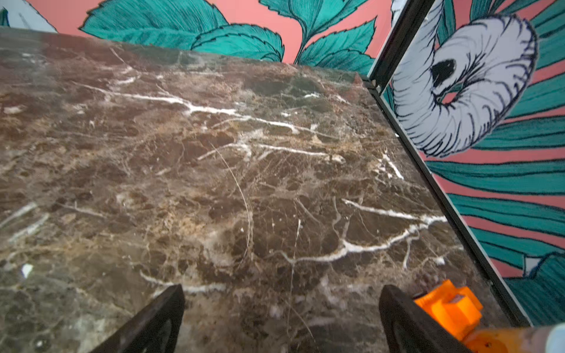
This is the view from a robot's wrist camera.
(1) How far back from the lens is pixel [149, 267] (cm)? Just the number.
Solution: 14.1
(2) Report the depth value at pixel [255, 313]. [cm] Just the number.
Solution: 13.6
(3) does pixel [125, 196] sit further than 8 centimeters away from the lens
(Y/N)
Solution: Y
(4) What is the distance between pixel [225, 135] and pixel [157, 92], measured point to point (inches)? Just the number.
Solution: 4.4
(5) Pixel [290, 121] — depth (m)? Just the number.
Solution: 0.268
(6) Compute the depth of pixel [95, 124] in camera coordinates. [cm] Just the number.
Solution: 20.9
